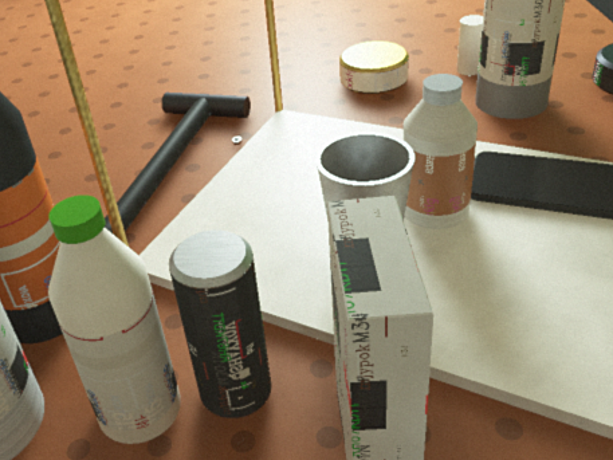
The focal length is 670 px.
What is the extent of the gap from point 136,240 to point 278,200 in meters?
0.14

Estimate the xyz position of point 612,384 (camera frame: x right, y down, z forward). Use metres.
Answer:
(0.197, 0.100, 0.474)

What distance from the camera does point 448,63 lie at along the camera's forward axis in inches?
34.68

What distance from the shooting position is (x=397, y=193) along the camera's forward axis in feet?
1.66

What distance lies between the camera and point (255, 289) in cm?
42.0

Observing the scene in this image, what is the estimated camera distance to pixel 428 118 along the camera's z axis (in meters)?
0.55

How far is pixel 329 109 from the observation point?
2.659 ft

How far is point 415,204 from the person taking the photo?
0.60 metres

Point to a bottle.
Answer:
[112, 325]

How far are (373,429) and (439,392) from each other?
136 millimetres

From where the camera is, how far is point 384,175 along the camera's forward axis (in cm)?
55.7

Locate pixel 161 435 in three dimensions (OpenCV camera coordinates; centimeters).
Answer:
(-10.2, 14.4, 46.5)

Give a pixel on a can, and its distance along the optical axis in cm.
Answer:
[374, 67], 81.0 cm

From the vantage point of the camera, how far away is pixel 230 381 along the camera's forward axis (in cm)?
44.4

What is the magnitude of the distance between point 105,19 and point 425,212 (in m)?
0.78
